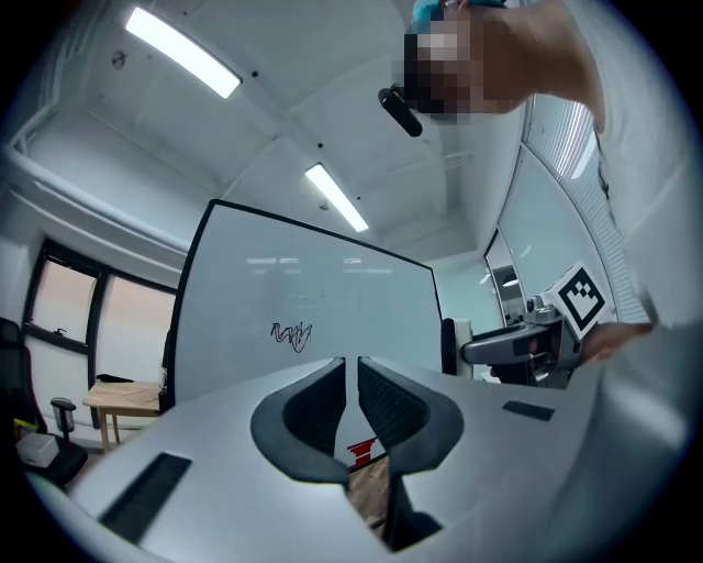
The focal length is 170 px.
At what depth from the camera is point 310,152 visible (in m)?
1.67

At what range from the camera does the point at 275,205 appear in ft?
7.65

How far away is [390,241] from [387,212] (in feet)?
2.71

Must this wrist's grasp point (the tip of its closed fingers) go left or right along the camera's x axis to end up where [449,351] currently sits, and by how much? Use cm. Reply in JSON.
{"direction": "right", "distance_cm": 11.1}

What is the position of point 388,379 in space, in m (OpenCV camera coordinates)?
(0.018, 0.048, 0.072)

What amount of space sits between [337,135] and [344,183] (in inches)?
28.22

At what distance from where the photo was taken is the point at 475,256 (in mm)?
2472

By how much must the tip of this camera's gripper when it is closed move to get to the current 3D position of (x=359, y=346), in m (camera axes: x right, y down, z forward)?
(0.023, 0.181, 0.450)

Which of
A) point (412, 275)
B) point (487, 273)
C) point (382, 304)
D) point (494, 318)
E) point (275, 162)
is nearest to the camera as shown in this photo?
point (382, 304)

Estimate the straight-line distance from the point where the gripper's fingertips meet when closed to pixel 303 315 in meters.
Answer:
0.41

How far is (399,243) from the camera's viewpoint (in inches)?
135.28

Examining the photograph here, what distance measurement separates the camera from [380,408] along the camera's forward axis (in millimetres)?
77

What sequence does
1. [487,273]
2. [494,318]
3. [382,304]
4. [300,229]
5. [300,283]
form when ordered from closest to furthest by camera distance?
1. [300,283]
2. [300,229]
3. [382,304]
4. [494,318]
5. [487,273]

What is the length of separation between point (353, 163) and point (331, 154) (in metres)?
0.31

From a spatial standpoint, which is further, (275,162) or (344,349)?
(275,162)

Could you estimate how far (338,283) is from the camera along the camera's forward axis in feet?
1.97

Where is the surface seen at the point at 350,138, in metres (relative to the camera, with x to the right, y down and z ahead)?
(0.000, -1.701, 1.619)

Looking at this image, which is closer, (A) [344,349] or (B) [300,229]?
(A) [344,349]

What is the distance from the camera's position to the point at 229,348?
0.35 m

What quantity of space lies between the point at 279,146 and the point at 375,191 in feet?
4.92

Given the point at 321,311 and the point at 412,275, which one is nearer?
the point at 321,311

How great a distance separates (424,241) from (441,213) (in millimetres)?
630

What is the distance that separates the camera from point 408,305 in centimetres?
78.1

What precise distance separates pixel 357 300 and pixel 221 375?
19.18 inches

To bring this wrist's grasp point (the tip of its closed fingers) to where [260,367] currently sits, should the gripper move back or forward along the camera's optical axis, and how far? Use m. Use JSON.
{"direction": "forward", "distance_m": 0.264}

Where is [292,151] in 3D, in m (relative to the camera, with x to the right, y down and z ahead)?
(-0.671, -1.494, 1.571)

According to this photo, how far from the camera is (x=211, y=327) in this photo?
33.8 centimetres
